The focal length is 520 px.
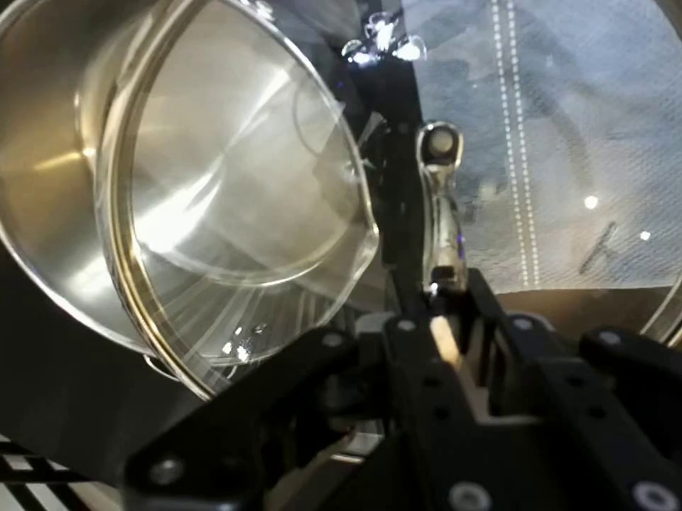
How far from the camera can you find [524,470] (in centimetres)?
8.4

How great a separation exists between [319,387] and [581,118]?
0.31 m

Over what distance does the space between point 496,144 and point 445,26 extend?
3.41 inches

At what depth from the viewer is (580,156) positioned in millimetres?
359

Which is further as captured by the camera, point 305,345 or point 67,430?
point 67,430

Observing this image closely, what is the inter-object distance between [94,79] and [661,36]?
15.06 inches

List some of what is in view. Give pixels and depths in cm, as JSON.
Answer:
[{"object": "pot", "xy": [35, 150], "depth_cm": 36.4}]

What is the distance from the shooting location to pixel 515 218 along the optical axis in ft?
1.27

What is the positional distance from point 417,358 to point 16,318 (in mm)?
568

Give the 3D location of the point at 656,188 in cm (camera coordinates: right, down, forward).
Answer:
(21.7, -4.6, 35.7)

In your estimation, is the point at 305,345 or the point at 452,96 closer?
the point at 305,345

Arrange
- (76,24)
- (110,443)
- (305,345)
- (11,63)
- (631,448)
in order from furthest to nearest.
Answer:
(110,443) → (76,24) → (11,63) → (305,345) → (631,448)

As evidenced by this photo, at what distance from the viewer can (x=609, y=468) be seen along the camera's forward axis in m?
0.07

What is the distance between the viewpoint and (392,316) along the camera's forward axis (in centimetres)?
13.5

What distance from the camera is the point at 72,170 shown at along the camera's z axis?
0.40 meters

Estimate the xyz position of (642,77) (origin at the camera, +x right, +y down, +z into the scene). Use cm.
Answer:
(19.1, -11.3, 33.0)

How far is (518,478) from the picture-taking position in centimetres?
8.2

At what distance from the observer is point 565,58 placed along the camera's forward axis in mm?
333
